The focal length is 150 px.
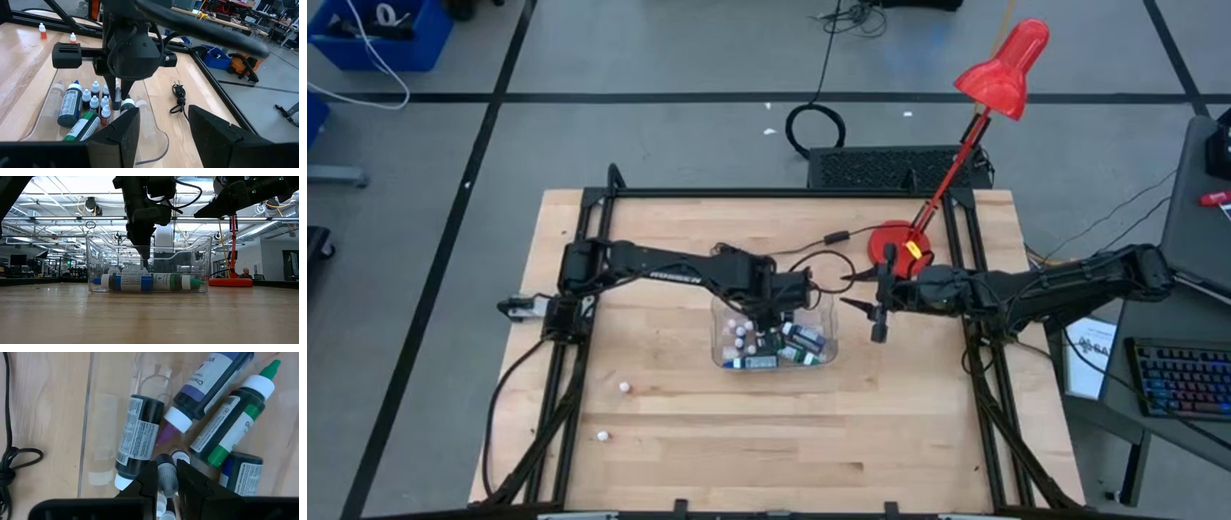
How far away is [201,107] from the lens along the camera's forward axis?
0.429 m

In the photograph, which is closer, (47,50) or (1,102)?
(1,102)

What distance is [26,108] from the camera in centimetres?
28.5

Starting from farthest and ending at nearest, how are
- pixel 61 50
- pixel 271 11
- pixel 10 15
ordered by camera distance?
pixel 271 11, pixel 10 15, pixel 61 50

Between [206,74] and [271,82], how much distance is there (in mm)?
3123

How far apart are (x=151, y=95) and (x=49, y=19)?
0.490 m

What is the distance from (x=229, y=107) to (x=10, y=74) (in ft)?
1.887

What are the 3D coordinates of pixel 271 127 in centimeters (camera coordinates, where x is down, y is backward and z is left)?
(51.0, -179.4, -145.8)

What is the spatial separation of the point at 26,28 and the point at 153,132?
1.803 feet

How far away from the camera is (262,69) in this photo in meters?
3.341

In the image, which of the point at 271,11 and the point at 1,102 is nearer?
the point at 1,102

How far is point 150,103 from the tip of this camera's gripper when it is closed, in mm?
280

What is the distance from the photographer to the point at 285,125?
190.0 cm

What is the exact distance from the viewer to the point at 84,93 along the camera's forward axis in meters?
0.311

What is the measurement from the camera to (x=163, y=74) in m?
0.511

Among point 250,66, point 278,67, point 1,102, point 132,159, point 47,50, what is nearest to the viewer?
point 132,159

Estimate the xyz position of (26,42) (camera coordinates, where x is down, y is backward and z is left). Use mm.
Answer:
(-128, -446, 367)

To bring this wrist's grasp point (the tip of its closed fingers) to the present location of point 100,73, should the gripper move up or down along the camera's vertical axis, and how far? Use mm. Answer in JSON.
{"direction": "up", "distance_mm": 36}

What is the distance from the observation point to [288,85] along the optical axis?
2.948 m

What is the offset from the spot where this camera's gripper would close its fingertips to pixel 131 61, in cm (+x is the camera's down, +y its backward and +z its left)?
(-4.3, -4.5, 2.9)

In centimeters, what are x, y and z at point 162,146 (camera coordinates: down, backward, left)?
(12.1, -30.2, -2.5)

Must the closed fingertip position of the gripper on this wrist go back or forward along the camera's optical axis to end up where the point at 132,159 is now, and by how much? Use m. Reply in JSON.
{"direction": "back", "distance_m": 0.027}

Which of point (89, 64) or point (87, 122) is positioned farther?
point (89, 64)

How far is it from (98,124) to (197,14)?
2.236 metres

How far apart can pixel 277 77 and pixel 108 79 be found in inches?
157.68

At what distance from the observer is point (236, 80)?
2.545m

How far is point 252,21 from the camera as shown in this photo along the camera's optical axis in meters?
3.401
